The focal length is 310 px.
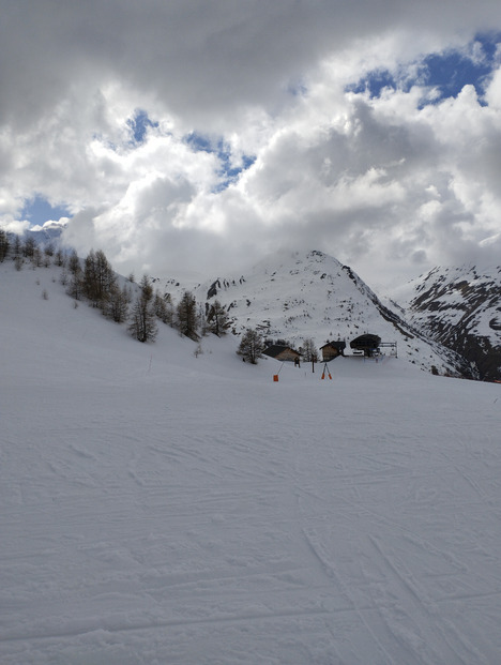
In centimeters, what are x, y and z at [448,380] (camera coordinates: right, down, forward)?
(2176, 531, 3434)

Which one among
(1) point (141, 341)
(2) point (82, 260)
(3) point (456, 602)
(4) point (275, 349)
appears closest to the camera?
(3) point (456, 602)

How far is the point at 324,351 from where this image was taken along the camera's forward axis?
7119 cm

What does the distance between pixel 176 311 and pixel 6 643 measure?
1911 inches

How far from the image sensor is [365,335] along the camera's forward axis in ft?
187

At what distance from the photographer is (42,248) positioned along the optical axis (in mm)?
54594

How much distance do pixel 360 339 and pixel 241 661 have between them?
187 feet

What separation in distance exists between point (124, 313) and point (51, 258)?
69.5 ft

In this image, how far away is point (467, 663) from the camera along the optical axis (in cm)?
330

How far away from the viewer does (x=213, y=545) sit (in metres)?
4.86

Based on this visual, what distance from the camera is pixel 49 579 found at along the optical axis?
4.10 meters

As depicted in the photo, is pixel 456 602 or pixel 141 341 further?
pixel 141 341

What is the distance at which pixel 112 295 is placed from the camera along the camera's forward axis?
43969 mm

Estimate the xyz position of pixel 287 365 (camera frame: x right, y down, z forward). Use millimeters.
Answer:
(6250, 5616, 52750)

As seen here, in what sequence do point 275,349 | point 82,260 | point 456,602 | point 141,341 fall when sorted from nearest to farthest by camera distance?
point 456,602, point 141,341, point 82,260, point 275,349

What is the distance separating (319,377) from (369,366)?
45.3ft

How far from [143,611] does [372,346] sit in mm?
57108

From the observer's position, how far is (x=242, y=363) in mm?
44156

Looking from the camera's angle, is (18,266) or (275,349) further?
(275,349)

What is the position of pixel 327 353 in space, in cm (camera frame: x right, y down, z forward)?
(1747, 489, 7112)

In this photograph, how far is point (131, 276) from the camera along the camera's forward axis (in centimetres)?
5950

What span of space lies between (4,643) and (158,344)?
37.2 metres
